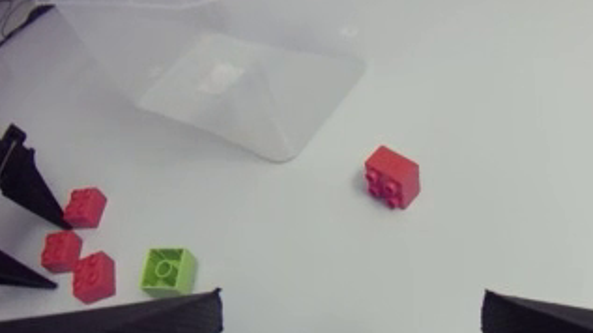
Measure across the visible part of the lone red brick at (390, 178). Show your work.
Actual size ~ 4.0 cm
Edge pixels: (366, 166), (418, 192)
Size in the image = sqrt((418 - 366)**2 + (192 - 166)**2) = 58 px
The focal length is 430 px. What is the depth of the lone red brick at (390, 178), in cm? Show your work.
Depth = focal length * actual size / size in the image = 430 * 4.0 / 58 = 29.7 cm
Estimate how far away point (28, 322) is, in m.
0.051
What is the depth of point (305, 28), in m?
0.276
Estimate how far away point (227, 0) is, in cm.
20.2
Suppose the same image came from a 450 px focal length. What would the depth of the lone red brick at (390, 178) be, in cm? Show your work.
Depth = focal length * actual size / size in the image = 450 * 4.0 / 58 = 31.0 cm
